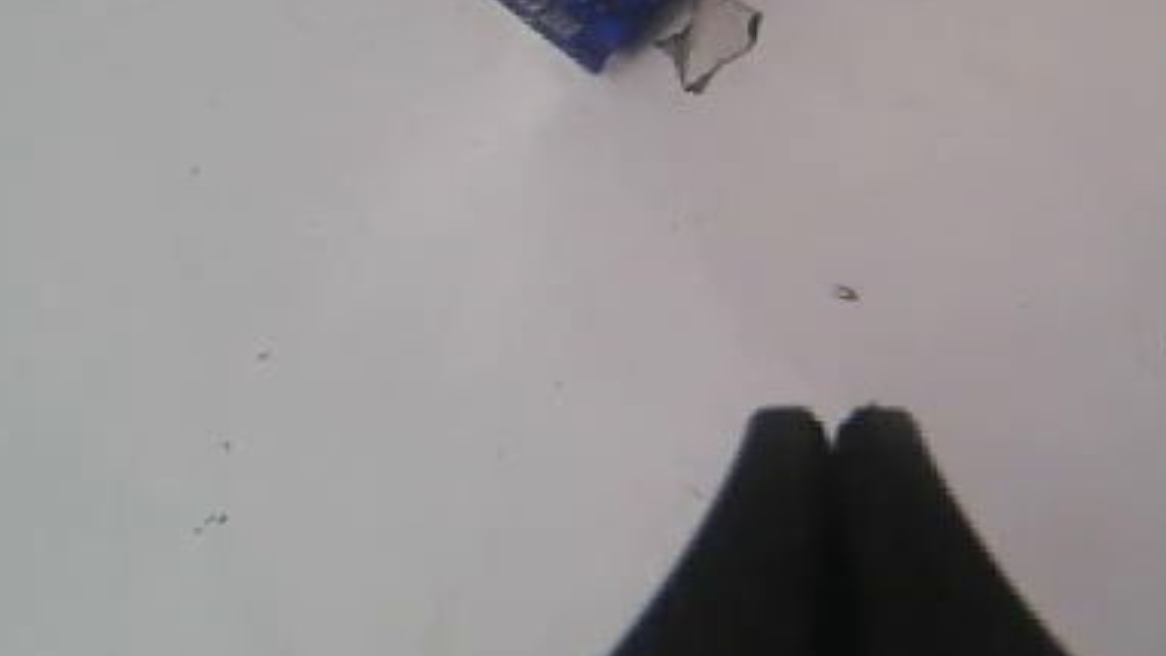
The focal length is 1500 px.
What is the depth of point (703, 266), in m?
0.261
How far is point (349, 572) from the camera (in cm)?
26.9
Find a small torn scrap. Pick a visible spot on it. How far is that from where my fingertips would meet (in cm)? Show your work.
Where the fingertips would meet: pixel (830, 518), depth ≈ 12.0 cm
Small torn scrap: pixel (724, 32), depth ≈ 28.7 cm
Ahead = object depth − fingertip depth = 28.7 − 12.0 = 16.7 cm
Right of the fingertips ≈ -1.8 cm
Down from the fingertips ≈ -4.8 cm
Straight-line distance = √(ahead² + right² + down²) = √(16.7² + (-1.8)² + (-4.8)²) = 17.5 cm
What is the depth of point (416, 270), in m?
0.300
